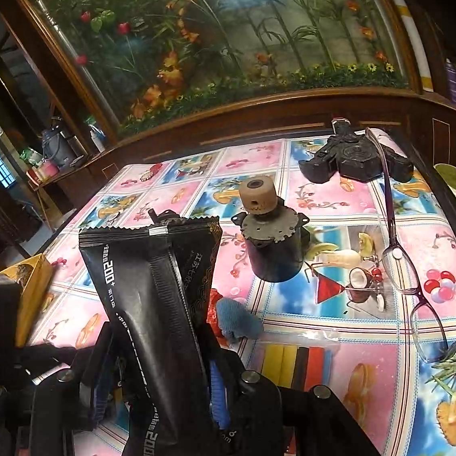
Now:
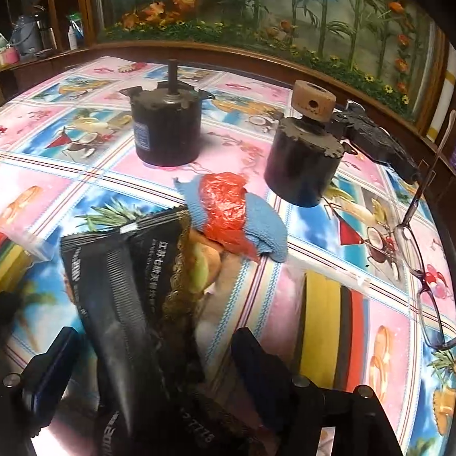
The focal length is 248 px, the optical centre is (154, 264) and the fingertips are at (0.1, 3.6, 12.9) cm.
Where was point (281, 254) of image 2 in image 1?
[253, 335]
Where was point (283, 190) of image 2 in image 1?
[264, 273]
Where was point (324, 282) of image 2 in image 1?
[280, 351]
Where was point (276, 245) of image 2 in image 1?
[244, 331]
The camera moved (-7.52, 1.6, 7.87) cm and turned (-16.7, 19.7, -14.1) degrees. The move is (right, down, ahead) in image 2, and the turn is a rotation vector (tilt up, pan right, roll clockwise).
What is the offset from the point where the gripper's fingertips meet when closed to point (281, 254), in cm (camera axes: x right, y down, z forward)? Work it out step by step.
Same point in image 1: (253, 335)
Lens distortion: significant, but it mostly cancels in the depth
Corrected for the turn = (253, 335) rotated by (16.7, -19.7, 14.1) degrees = (152, 268)
Shift in x = 152 - 281 = -129 px
Pixels from centre = 152 - 154 = -2 px
Depth = (focal length * move right - pixels from centre * move ahead) / shift = (248 * (-7.52) - (-2) * 7.87) / (-129) = (-1864.96 - (-15.74)) / (-129) = -1849.22 / (-129) = 14.3 cm
Right of the camera ≈ 8.1 cm
Down from the camera ≈ -0.6 cm
From the fingertips = (right, down, depth) - fingertips = (8.1, -0.6, 14.3) - (0.1, 3.6, 12.9) = (8.0, -4.2, 1.4) cm
Between the fingers? no
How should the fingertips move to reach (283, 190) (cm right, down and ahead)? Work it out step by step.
Same point in image 1: (264, 273)
Lens distortion: too large to triangulate
Depth by eye ≈ 17.3 cm
Right of the camera ≈ 10.4 cm
Down from the camera ≈ -6.0 cm
From the fingertips = (right, down, depth) - fingertips = (10.4, -6.0, 17.3) - (0.1, 3.6, 12.9) = (10.3, -9.6, 4.4) cm
Between the fingers? no
